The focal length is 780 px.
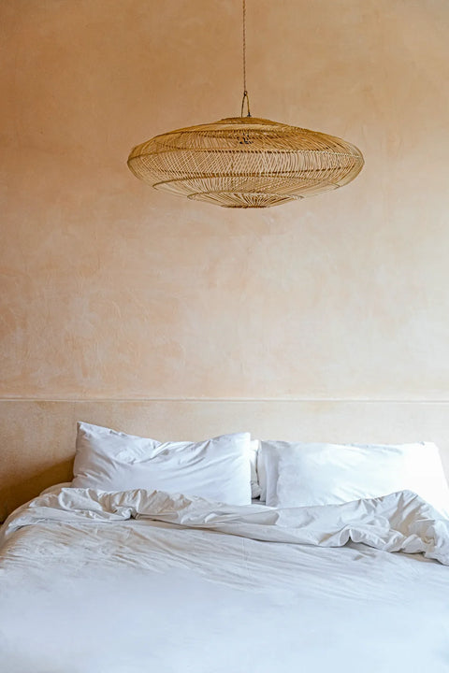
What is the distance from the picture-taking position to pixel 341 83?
391 cm

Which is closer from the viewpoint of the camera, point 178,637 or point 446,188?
point 178,637

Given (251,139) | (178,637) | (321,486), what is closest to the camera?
(178,637)

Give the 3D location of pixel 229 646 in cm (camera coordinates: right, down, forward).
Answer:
(1, 81, 202)

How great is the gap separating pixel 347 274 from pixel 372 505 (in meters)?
1.33

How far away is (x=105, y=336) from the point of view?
386 centimetres

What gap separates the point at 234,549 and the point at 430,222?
204 cm

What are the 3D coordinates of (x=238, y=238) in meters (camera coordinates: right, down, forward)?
(0.07, -0.49, 3.91)

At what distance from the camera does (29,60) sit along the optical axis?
12.6 feet

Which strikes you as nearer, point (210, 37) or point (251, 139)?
point (251, 139)

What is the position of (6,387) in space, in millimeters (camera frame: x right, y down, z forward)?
(-1080, 252, 3836)

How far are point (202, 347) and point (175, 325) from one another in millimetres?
174

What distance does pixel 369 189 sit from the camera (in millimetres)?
3934

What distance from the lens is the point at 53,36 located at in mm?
3857

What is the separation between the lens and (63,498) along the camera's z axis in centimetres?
322

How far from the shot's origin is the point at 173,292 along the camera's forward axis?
3893 millimetres

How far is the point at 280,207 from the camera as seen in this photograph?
154 inches

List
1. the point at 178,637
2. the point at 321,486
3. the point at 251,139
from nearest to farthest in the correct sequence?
the point at 178,637
the point at 251,139
the point at 321,486

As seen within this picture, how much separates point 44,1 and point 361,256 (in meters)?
2.03

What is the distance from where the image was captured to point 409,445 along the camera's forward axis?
369 centimetres

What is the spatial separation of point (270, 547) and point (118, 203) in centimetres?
195

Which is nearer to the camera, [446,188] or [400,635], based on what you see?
[400,635]

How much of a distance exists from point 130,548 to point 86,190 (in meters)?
1.90
